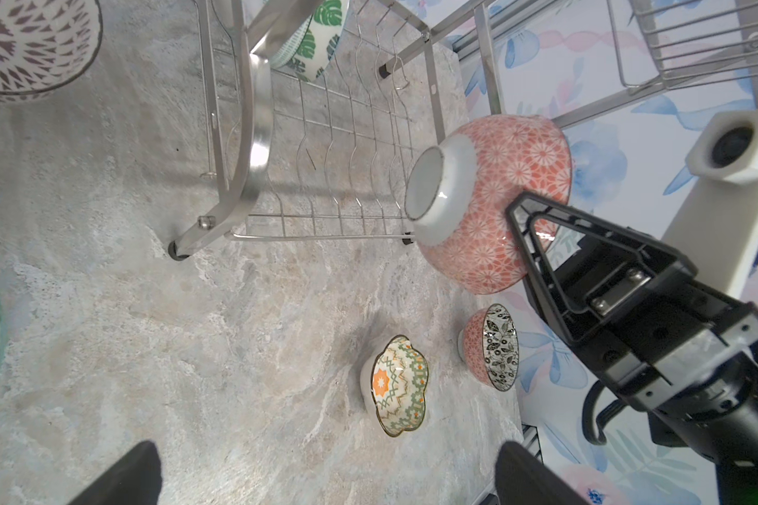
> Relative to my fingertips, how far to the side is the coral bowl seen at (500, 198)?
Right 9.6 cm.
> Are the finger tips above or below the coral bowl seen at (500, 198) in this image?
Below.
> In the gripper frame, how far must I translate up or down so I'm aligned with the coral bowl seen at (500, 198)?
Up 2.9 cm.
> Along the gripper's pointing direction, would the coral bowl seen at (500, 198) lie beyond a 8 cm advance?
Yes.
